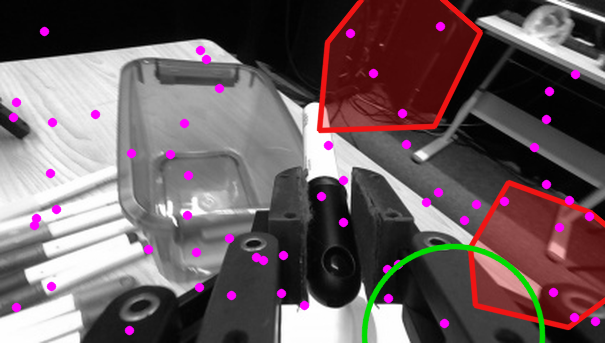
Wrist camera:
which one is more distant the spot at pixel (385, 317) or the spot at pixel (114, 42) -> The spot at pixel (114, 42)
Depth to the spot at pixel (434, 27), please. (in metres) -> 1.67 m
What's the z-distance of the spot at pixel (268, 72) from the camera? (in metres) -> 1.82 m
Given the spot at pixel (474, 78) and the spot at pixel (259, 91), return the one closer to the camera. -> The spot at pixel (259, 91)
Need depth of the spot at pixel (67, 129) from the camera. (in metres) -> 0.41 m
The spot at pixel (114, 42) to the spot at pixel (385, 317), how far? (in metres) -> 1.63 m
